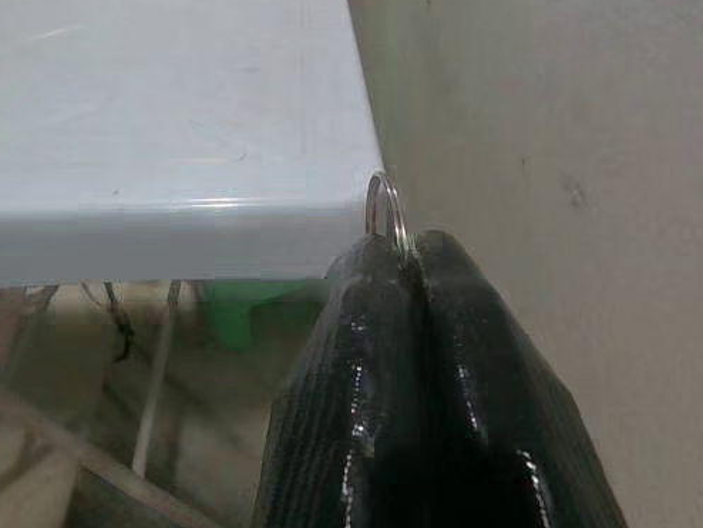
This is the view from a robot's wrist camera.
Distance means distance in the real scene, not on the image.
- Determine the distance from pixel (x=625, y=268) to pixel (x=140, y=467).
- Around 68.7 cm.
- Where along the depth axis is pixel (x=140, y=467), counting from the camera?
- The depth is 76.5 cm.
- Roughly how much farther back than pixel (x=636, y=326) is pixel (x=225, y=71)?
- Around 5.4 cm deeper.
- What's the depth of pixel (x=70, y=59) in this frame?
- The depth is 33.9 cm.
